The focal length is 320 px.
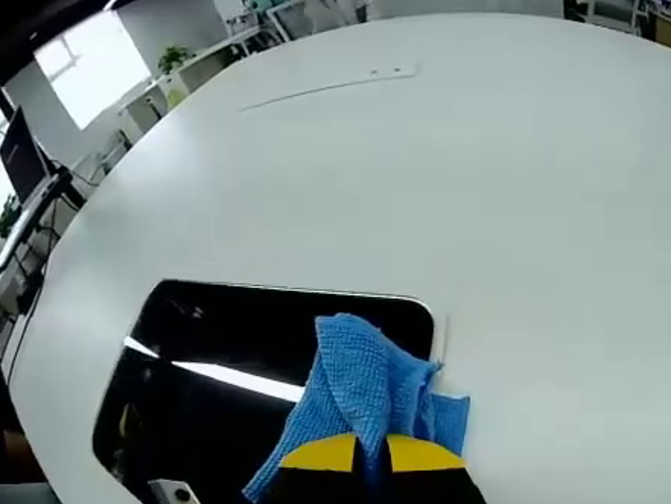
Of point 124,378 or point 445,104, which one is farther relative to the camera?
point 445,104

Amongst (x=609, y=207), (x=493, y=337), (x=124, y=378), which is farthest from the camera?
(x=124, y=378)

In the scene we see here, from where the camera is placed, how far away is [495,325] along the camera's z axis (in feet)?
0.46

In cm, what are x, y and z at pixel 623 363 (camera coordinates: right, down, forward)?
(13.8, 4.8, 10.0)

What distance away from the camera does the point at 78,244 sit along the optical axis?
447mm

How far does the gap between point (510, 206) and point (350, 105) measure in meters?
0.25

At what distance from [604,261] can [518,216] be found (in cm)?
6.2

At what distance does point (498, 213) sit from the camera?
18.3 cm

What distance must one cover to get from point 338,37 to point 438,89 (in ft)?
1.99

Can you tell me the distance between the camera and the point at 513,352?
126mm

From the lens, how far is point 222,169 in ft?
1.16

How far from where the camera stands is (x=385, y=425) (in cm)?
9.4

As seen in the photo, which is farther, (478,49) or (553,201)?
(478,49)

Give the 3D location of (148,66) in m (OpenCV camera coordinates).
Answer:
(-2.840, -2.924, 3.663)

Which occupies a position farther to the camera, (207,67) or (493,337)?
(207,67)

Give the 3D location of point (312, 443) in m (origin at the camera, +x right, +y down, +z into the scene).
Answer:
(-0.008, 0.059, 0.086)

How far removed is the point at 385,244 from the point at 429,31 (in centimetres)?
65.8

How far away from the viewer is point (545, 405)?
4.13 inches

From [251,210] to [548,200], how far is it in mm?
232

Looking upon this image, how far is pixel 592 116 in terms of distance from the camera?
0.23 meters

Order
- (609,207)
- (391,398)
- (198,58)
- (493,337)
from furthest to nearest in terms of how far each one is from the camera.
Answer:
1. (198,58)
2. (609,207)
3. (493,337)
4. (391,398)

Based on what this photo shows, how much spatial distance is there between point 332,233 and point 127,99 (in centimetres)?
521.6

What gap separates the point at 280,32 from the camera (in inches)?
67.33
